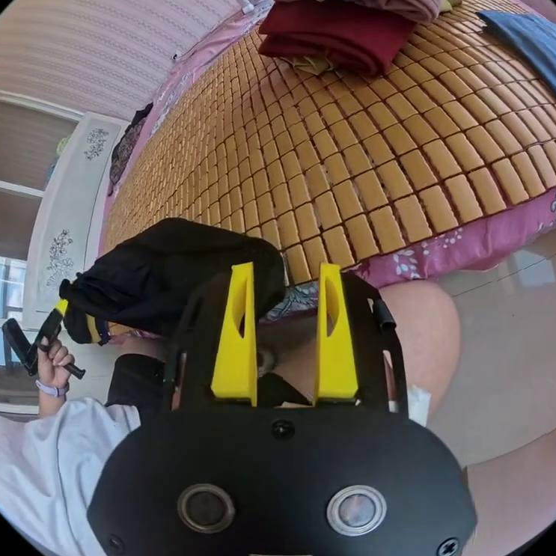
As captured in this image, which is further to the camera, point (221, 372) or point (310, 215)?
point (310, 215)

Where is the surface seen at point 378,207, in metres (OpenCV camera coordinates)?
(0.106, -0.073, 0.198)

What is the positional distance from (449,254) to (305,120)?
0.274 m

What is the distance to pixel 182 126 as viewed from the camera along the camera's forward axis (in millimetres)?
592

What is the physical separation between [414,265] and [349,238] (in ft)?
0.268

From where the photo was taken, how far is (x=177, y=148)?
573 mm

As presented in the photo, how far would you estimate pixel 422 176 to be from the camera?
0.550 feet

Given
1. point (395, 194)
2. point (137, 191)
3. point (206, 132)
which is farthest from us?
point (137, 191)

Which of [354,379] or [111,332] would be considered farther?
[111,332]

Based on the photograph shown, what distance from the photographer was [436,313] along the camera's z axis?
188mm

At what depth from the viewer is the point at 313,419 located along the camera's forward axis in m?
0.048

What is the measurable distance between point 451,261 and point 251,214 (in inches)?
10.96

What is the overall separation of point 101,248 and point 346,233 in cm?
184.9

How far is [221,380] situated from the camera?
0.064 metres

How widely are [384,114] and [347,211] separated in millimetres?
142

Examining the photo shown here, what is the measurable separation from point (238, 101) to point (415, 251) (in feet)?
1.641

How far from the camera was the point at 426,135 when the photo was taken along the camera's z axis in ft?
0.530

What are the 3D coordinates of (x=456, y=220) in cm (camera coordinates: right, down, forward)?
(16.9, -5.2, 14.9)

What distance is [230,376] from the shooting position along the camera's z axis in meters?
0.065

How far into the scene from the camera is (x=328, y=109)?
23.9 centimetres

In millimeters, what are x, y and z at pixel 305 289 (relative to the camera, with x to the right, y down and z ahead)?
(36, 16, 271)

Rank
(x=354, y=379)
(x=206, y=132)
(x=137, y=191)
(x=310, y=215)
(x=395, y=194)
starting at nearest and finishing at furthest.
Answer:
(x=354, y=379)
(x=395, y=194)
(x=310, y=215)
(x=206, y=132)
(x=137, y=191)

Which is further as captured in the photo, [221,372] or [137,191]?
[137,191]
